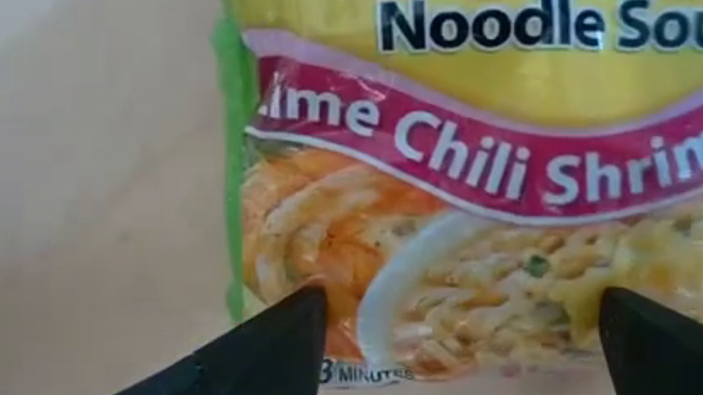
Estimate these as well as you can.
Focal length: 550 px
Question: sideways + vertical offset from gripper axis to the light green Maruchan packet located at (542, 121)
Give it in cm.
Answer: Right by 1.5 cm, up by 3.6 cm

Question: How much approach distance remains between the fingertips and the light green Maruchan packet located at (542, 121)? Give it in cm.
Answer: 0.7 cm

